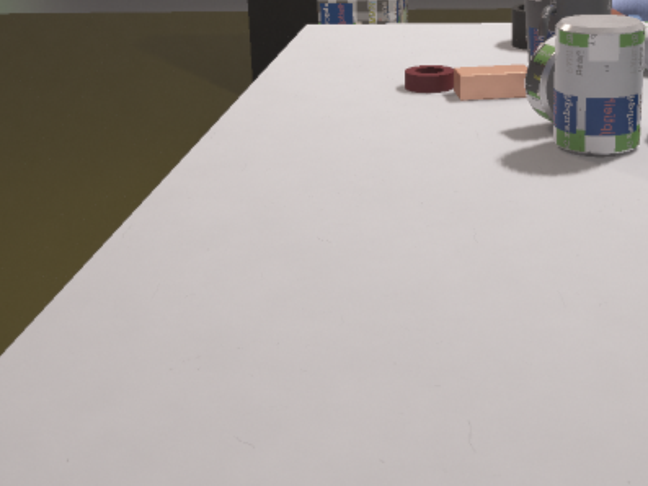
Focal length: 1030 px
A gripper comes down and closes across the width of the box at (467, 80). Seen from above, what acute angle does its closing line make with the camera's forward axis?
3°
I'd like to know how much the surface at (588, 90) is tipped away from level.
90°
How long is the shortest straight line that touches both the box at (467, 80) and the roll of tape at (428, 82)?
8 millimetres
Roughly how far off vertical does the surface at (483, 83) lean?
1°
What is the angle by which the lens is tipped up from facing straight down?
68°
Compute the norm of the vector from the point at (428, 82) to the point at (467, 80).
53 millimetres
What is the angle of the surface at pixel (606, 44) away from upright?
0°
